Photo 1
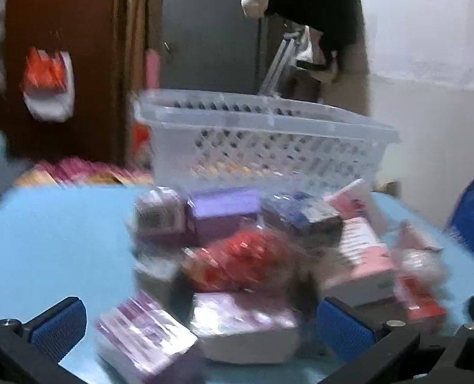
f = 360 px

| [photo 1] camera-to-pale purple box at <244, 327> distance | 0.7 feet |
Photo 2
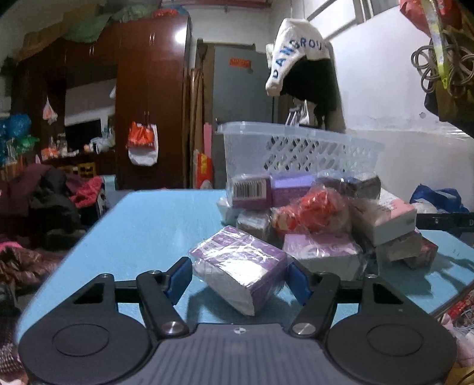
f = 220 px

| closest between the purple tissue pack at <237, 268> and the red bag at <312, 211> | the purple tissue pack |
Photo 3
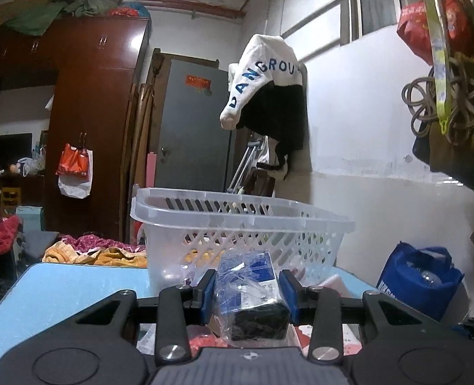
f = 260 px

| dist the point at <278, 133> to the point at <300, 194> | 1.2 feet |
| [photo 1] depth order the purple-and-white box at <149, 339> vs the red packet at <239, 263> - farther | the red packet |
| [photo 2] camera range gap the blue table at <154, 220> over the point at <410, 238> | 0.4 feet |
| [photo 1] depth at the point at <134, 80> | 8.4 feet |
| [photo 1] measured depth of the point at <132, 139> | 8.4 feet |
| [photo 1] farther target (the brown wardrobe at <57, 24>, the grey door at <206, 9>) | the grey door |
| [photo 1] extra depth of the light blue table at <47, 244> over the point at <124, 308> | 0.4 feet |
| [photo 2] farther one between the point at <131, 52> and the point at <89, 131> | the point at <89, 131> |
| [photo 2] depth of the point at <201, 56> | 8.5 feet |
